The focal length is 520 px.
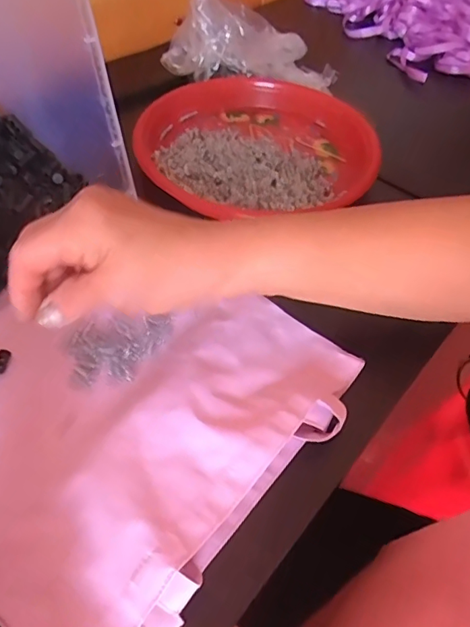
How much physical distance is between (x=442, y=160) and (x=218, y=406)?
0.730 metres

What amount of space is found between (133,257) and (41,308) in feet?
0.252

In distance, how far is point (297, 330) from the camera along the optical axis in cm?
39.5

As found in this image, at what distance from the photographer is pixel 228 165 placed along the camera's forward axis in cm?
50.4

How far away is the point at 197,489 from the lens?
29.4 cm

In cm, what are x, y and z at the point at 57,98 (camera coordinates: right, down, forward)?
(-14.1, -17.1, 41.4)

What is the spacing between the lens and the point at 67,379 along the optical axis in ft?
1.157

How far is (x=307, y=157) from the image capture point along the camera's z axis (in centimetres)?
53.4

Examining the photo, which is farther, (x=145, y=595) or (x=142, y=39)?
(x=142, y=39)

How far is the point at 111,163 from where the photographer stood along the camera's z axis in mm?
427

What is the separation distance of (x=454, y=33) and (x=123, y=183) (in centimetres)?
54.5

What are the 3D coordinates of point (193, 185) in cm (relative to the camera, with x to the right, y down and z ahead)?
(-3.8, -11.9, 48.2)

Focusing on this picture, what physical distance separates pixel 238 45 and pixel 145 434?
17.68 inches

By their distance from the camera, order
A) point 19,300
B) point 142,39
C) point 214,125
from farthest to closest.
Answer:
1. point 142,39
2. point 214,125
3. point 19,300

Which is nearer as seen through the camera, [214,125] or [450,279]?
[450,279]

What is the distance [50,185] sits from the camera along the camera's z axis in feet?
1.469

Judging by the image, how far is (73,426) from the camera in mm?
329

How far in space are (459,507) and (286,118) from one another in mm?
509

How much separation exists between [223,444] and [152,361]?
0.086 m

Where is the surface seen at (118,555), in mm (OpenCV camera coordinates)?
(-59, 123, 269)

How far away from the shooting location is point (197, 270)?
0.275 metres

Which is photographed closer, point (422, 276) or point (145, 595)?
point (145, 595)

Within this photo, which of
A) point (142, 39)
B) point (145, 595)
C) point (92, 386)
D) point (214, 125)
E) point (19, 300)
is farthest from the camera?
point (142, 39)
